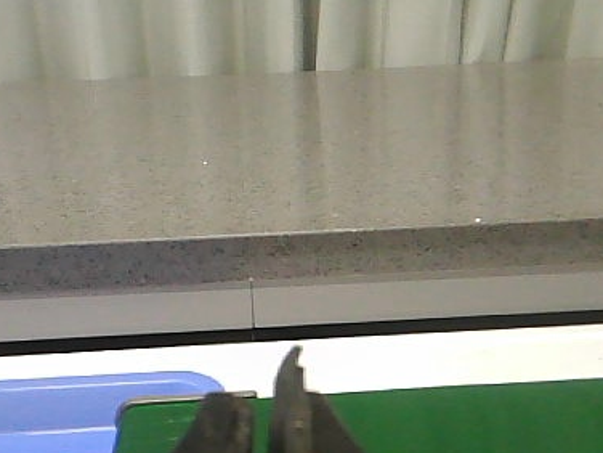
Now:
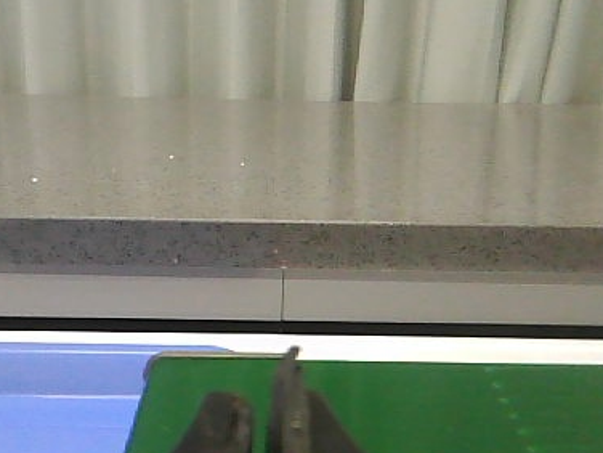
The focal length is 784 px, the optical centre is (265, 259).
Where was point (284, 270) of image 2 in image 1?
[251, 281]
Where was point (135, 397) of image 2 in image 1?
[111, 432]
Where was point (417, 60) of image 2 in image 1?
[378, 26]
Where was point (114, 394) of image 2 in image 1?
[91, 426]
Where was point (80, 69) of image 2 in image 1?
[35, 55]
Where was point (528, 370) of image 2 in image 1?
[490, 394]
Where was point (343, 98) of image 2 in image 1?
[306, 68]
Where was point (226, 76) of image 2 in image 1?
[185, 54]
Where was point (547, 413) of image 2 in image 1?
[509, 444]
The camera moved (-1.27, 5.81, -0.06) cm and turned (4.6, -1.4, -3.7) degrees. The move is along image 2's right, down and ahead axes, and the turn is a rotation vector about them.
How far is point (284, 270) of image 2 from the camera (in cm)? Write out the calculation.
In image 1: (251, 281)
Lens distortion: small
Corrected for the turn = (251, 281) rotated by (-4.6, 1.4, 3.7) degrees = (267, 344)
Parallax in y = 344 − 270 = 74 px
Pixels from centre = 344 − 259 = 85 px
Depth = (focal length × move down − pixels from centre × move ahead) ÷ parallax = (784 × 5.81 − 85 × (-0.06)) ÷ 74 = (4555.04 − (-5.1)) ÷ 74 = 4560.14 ÷ 74 = 61.6 cm
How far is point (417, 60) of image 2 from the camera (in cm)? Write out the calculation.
In image 1: (378, 26)
Lens distortion: small
Corrected for the turn = (378, 26) rotated by (-4.6, 1.4, 3.7) degrees = (408, 100)
Parallax in y = 100 − 60 = 40 px
Pixels from centre = 100 − 259 = -159 px
Depth = (focal length × move down − pixels from centre × move ahead) ÷ parallax = (784 × 5.81 − (-159) × (-0.06)) ÷ 40 = (4555.04 − 9.54) ÷ 40 = 4545.5 ÷ 40 = 113.6 cm
